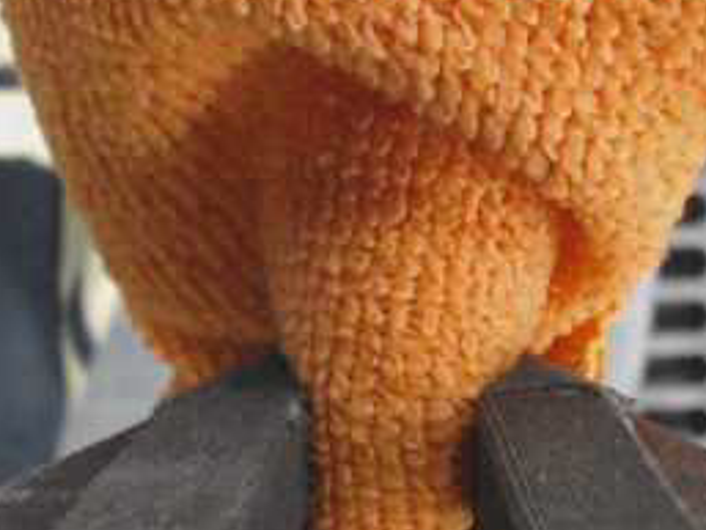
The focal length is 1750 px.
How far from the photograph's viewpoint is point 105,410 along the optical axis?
0.338m

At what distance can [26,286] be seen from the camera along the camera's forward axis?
32.0cm

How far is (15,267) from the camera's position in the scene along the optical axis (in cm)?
31.9

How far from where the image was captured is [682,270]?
1.325ft
